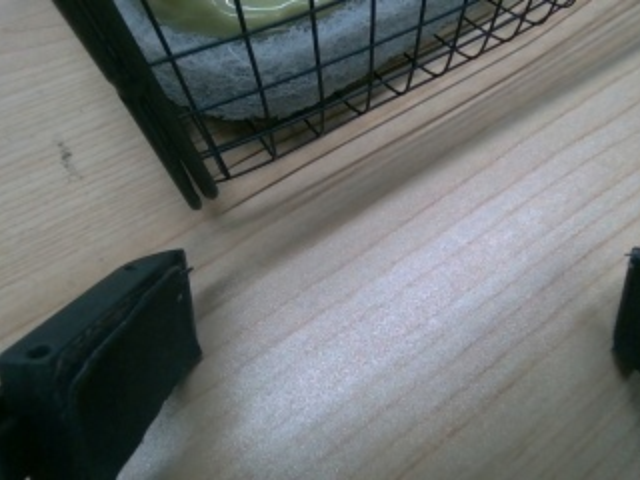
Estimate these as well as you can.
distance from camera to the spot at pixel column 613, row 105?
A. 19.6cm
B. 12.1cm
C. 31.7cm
B

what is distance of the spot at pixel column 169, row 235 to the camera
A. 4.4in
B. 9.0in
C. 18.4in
A

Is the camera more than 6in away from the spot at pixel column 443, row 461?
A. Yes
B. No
B

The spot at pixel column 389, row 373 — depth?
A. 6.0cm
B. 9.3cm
B

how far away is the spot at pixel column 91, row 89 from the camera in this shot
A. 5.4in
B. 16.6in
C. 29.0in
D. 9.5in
A

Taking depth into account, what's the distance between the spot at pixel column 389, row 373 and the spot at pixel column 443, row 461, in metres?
0.020m

